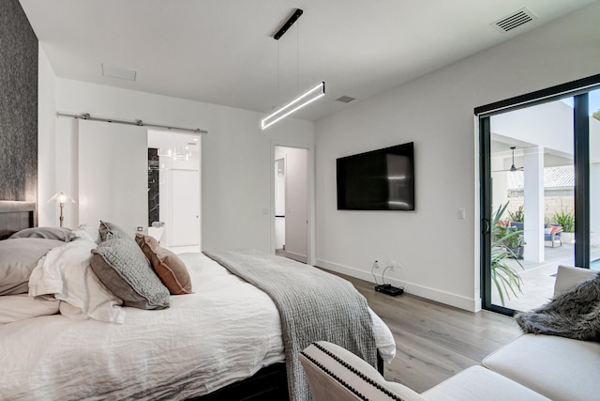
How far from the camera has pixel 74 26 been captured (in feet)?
8.44

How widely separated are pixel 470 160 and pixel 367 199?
5.19 feet

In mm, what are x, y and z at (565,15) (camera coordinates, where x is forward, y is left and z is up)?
(2461, -2284, 1587)

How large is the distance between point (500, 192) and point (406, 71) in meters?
1.78

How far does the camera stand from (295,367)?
149 centimetres

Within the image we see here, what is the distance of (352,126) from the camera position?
4766 millimetres

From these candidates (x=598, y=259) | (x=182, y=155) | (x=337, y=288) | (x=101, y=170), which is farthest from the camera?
(x=182, y=155)

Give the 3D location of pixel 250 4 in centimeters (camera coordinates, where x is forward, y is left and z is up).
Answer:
(230, 40, 157)

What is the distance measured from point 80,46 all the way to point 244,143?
2430 mm

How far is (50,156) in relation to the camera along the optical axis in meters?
3.32

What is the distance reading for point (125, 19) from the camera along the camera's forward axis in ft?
8.14

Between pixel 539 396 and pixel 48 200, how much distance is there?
438cm

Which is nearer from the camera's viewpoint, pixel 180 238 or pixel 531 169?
pixel 531 169

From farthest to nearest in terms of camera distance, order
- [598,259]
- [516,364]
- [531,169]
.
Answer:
[531,169]
[598,259]
[516,364]

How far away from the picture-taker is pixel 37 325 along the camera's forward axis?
1233 mm

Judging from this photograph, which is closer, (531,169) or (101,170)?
(531,169)

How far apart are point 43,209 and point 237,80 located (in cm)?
261

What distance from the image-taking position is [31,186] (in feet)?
8.53

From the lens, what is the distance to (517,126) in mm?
3064

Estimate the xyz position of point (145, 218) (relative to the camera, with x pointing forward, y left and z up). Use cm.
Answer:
(408, 220, -25)

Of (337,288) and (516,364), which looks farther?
(337,288)

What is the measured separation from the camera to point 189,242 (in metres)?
7.95

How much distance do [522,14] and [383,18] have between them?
1172mm
